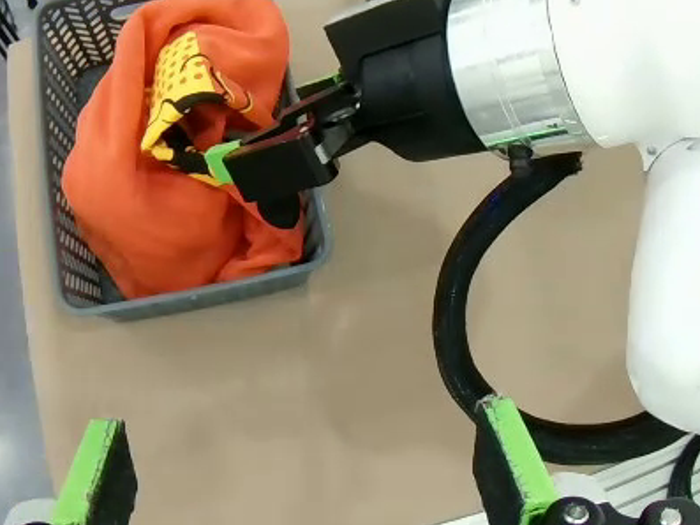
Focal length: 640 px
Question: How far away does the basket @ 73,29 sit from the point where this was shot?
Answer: 55.6 centimeters

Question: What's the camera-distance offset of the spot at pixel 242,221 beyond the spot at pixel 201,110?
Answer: 7.8 centimeters

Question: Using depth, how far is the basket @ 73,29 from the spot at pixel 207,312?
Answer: 31.2 centimeters

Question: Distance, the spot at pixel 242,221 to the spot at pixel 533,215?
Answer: 31.4 centimeters

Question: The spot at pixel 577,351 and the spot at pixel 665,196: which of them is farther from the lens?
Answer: the spot at pixel 577,351

